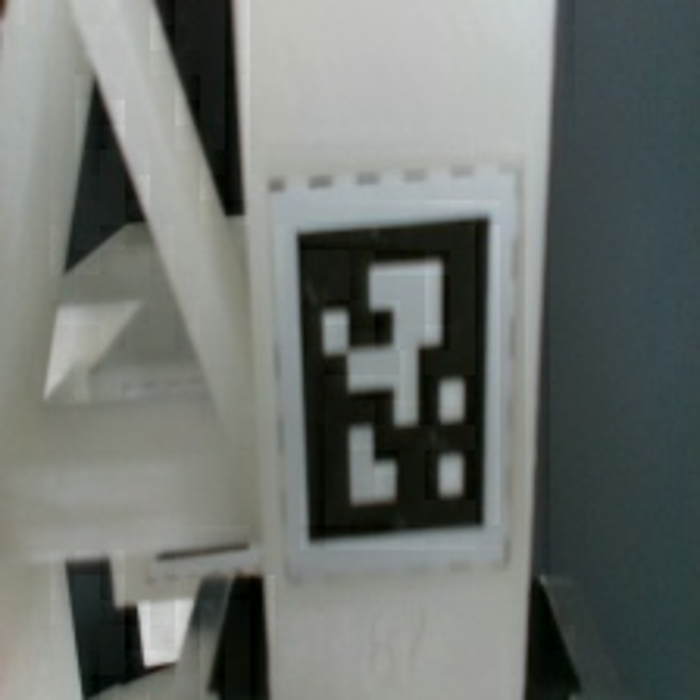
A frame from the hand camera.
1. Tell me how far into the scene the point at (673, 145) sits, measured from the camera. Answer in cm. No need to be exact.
20 cm
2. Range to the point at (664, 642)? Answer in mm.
236 mm
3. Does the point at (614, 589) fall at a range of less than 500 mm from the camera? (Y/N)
Y
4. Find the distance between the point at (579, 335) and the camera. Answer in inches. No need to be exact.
8 in
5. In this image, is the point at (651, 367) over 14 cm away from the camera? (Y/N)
Y
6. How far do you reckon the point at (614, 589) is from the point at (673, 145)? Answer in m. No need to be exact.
0.11 m
